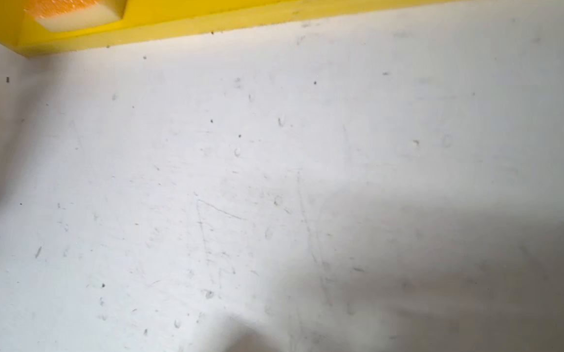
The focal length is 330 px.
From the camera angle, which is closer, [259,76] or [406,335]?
[406,335]

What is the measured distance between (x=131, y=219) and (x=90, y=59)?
0.391 feet

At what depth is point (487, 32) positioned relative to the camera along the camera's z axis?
0.127 metres

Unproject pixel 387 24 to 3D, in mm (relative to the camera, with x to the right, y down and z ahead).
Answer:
(41, -55, 143)

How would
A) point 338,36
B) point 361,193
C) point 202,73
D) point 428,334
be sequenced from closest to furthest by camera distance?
point 428,334 < point 361,193 < point 338,36 < point 202,73

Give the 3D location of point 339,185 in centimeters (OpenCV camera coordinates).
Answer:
(2.2, 0.4, 13.2)

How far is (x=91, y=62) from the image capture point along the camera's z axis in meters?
0.221

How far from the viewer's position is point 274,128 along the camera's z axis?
15.0cm

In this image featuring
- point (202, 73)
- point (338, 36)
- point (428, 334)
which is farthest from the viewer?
point (202, 73)

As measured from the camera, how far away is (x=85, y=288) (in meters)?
0.172

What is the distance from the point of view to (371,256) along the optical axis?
0.121 m

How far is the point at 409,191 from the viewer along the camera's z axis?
0.401 ft

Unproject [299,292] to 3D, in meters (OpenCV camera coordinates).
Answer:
(0.007, 0.044, 0.127)

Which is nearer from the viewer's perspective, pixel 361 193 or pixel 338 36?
pixel 361 193

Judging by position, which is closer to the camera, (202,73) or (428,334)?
(428,334)

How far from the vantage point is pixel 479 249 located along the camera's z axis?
0.109 meters

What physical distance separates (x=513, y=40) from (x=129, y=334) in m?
0.195

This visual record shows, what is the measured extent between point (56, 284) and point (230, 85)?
15.1 cm

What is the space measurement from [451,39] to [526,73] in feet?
0.088

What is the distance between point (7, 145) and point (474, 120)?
0.996ft

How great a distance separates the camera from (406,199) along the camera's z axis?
0.121 m

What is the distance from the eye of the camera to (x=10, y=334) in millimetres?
189

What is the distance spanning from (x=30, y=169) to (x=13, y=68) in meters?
0.100
